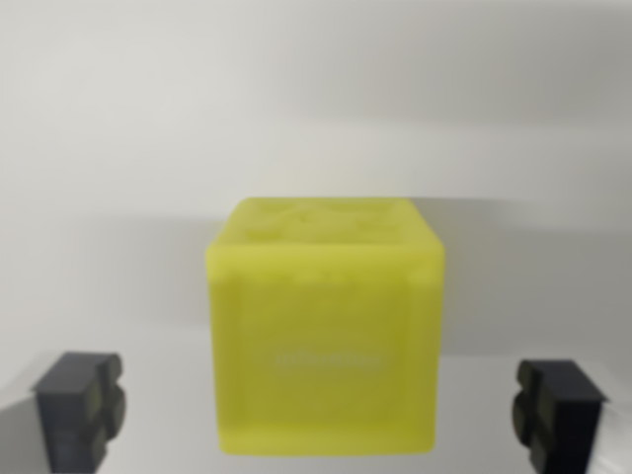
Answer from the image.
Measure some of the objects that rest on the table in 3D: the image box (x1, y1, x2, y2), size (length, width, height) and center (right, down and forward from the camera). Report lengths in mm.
- yellow cube: [206, 198, 444, 455], [55, 52, 54], [3, 20, 141] mm

